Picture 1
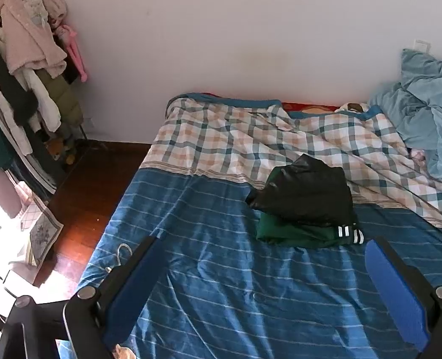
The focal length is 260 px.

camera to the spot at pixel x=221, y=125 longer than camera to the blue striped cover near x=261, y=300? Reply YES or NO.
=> YES
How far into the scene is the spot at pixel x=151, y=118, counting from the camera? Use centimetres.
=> 166.6
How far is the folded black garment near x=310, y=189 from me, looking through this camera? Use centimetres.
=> 78.5
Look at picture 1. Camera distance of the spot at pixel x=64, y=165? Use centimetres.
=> 192.9
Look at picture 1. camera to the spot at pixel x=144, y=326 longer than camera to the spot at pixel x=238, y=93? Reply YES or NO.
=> NO
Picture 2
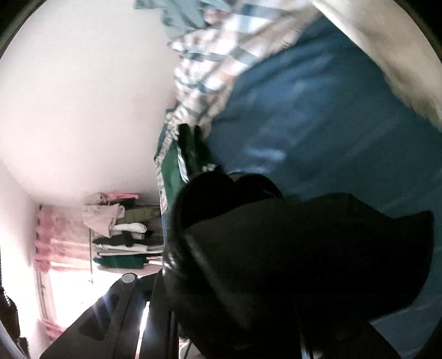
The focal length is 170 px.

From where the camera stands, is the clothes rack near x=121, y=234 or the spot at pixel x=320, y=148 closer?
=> spot at pixel x=320, y=148
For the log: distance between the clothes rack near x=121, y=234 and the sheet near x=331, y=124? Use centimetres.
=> 202.5
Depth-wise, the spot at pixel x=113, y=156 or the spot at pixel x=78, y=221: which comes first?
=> spot at pixel x=113, y=156
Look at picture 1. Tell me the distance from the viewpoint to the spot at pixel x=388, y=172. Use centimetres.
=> 86.2
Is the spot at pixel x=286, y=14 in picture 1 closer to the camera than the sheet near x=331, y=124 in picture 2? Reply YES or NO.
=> NO
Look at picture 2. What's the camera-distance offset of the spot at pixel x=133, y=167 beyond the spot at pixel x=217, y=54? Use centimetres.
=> 115.9
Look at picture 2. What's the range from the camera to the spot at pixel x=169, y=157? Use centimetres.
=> 52.5
